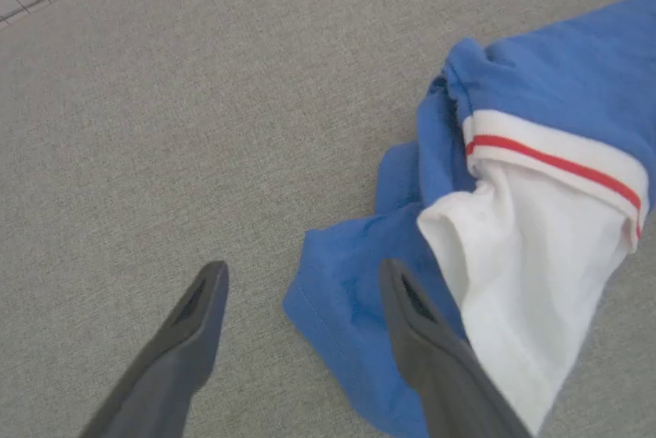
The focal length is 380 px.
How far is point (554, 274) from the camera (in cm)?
13.6
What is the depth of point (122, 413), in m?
0.063
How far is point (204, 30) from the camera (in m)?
0.244
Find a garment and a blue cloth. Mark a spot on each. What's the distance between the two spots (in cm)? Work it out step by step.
Garment: pixel (605, 104), depth ≈ 15.2 cm
Blue cloth: pixel (632, 75), depth ≈ 15.7 cm
Offset across the image ≈ 2.3 cm
Depth offset = 15.7 − 15.2 = 0.5 cm
Straight-line distance = √(offset across the image² + depth offset²) = √(2.3² + 0.5²) = 2.4 cm
